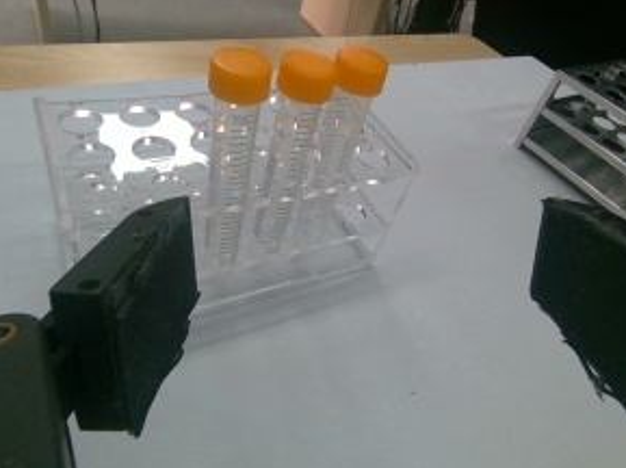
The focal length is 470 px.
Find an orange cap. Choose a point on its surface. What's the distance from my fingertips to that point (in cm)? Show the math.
Where the fingertips would meet: pixel (358, 245), depth ~ 11.2 cm
Orange cap: pixel (241, 66), depth ~ 15.3 cm
Ahead = object depth - fingertip depth = 15.3 - 11.2 = 4.1 cm
Right of the fingertips ~ -3.4 cm
Down from the fingertips ~ -5.6 cm
Distance = sqrt(ahead**2 + right**2 + down**2) = sqrt(4.1**2 + (-3.4)**2 + (-5.6)**2) = 7.7 cm
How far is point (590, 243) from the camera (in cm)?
8.2
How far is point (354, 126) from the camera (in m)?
0.193
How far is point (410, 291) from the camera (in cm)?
26.3
